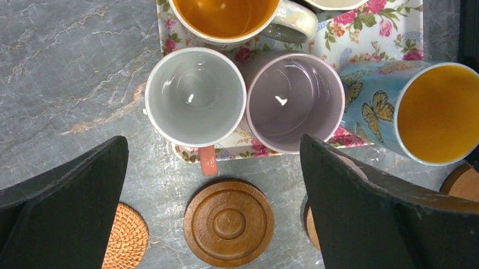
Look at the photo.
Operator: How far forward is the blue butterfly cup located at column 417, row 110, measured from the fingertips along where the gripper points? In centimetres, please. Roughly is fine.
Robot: Something like 10 cm.
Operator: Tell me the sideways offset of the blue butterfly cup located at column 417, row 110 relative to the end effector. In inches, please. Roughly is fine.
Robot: I'd say 8 in to the right.
